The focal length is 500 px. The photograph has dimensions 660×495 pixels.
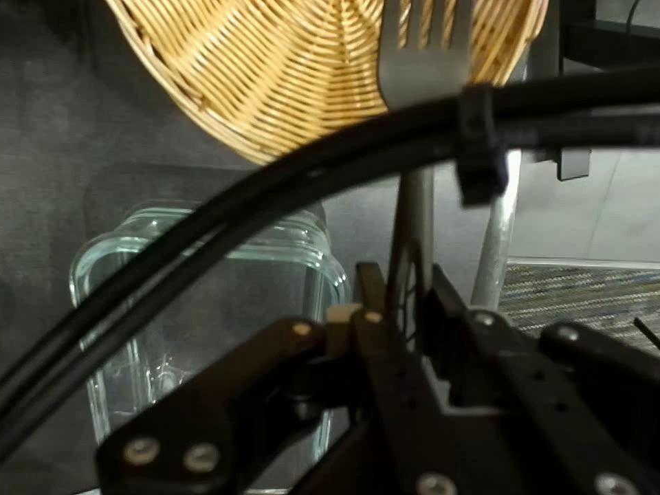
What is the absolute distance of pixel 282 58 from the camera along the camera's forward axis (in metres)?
0.231

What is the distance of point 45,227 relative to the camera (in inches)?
10.95

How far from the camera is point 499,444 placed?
0.293ft

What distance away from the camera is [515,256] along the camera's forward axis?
1.366 metres

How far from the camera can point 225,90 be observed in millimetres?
204

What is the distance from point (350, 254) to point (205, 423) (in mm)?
209

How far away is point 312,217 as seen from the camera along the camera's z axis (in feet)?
0.915

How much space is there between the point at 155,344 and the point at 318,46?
0.666 feet

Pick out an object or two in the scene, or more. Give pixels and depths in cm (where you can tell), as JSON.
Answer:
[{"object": "wicker basket", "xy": [278, 75], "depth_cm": 22.6}, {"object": "cable", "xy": [628, 130]}]

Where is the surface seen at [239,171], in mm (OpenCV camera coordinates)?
(-48, -40, 264)

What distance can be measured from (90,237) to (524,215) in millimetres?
1201

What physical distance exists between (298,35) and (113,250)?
0.424ft

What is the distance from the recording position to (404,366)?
10.0 cm

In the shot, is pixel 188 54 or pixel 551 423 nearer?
pixel 551 423

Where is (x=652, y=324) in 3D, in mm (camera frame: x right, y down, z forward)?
(912, 219, 1461)

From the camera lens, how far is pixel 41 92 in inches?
9.54

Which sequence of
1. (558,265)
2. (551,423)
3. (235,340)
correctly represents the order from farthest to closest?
(558,265), (235,340), (551,423)

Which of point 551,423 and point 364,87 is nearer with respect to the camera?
point 551,423
